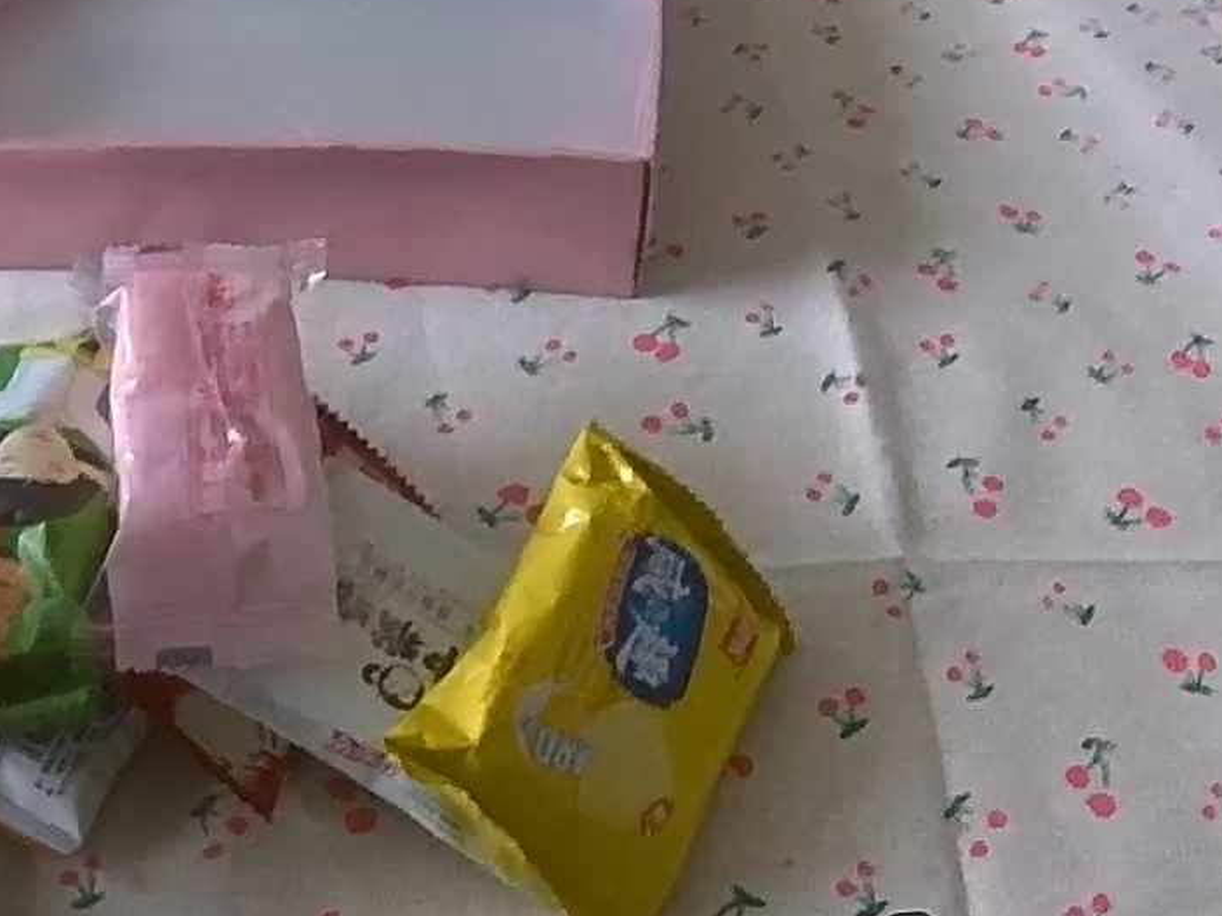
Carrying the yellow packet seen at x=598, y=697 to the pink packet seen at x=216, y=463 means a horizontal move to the left in the frame.
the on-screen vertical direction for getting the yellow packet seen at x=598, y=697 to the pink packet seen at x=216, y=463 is up
